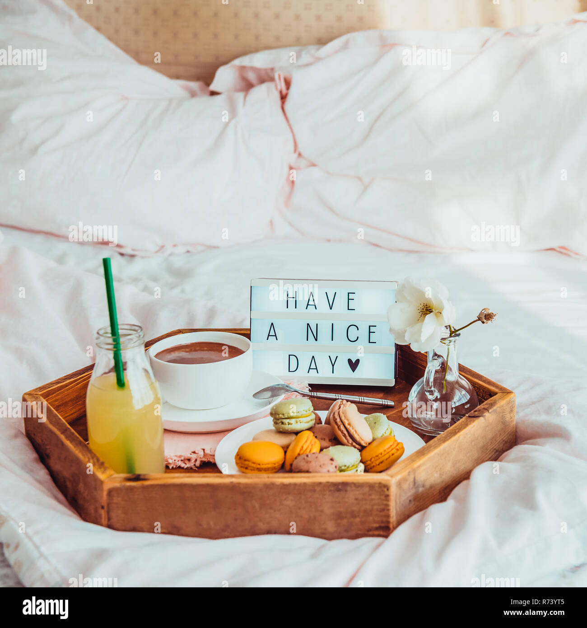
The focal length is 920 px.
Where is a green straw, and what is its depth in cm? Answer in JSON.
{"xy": [113, 321], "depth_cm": 84.2}
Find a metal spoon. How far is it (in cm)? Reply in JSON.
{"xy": [329, 396], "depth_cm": 104.8}
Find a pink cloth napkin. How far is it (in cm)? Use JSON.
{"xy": [202, 442], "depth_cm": 95.6}
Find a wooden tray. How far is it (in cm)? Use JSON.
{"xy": [267, 491], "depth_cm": 80.8}
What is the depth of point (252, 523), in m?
0.818
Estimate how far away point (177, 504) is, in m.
0.813
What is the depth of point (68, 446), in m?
0.867
